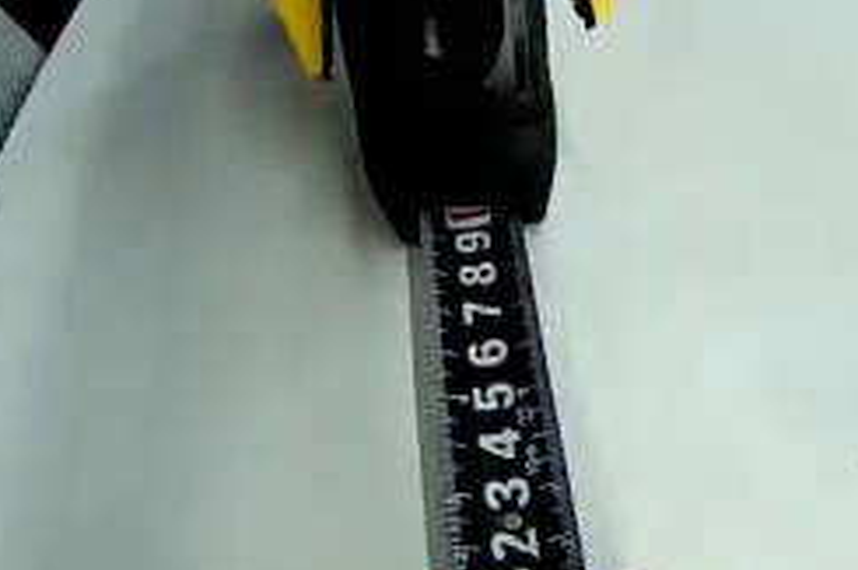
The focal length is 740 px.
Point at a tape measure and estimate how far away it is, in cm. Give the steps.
Position in the image: (499, 449)
Edge pixels: (434, 447), (559, 429)
Span in pixels = √((559 − 434)² + (447 − 429)²) = 126 px
Physical span ≈ 2.4 cm
Depth = focal length × physical span / span in pixels = 740 × 2.4 / 126 = 14.1 cm
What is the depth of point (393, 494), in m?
0.140
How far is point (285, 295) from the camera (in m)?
0.174
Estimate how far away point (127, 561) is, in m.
0.131
